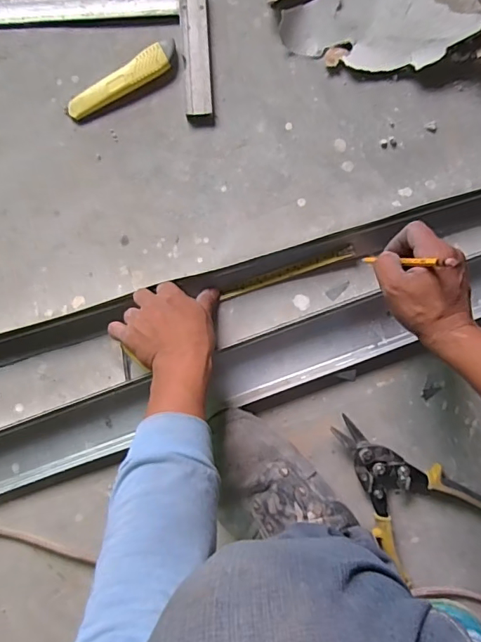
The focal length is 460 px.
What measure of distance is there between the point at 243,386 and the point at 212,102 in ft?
1.185

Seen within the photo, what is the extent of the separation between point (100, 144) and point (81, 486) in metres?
0.449

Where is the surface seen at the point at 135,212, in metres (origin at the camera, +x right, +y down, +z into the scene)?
(-0.135, -0.138, 0.589)

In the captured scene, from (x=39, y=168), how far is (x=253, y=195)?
273mm

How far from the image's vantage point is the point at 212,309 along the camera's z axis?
56.6 centimetres

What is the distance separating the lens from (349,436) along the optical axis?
58.1cm

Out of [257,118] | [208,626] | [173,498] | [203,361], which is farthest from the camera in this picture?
[257,118]

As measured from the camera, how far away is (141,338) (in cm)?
50.0

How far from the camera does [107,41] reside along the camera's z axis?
0.580 metres

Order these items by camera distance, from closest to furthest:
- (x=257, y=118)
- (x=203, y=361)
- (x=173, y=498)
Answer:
(x=173, y=498) → (x=203, y=361) → (x=257, y=118)

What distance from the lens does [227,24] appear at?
0.577m

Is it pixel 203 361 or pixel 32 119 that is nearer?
pixel 203 361

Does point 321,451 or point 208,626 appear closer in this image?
point 208,626

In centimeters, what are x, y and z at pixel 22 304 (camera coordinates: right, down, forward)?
(-27.8, -2.1, 58.8)

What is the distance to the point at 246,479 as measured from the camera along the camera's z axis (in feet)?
1.751

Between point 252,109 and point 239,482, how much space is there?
1.489 feet

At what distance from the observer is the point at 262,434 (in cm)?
54.9

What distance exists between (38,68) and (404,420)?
2.120 ft

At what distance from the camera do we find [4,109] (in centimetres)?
58.1

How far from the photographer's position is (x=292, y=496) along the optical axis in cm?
52.1

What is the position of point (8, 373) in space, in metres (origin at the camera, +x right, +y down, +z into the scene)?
(-0.301, 0.068, 0.599)

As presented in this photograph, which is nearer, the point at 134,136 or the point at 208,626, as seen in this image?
the point at 208,626

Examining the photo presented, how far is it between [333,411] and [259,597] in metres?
0.422
